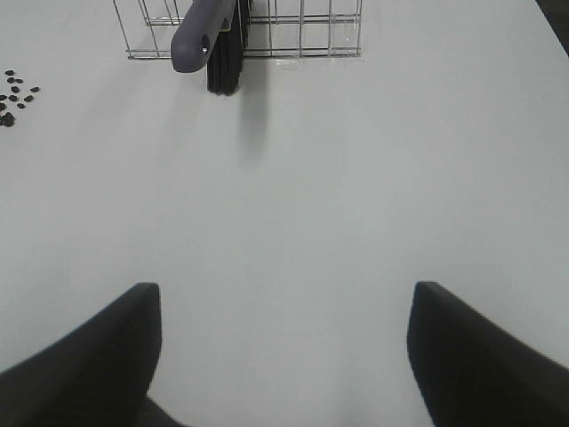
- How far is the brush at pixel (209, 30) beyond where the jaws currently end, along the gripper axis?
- approx. 30.0 cm
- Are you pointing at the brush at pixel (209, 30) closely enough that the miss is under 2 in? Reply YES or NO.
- NO
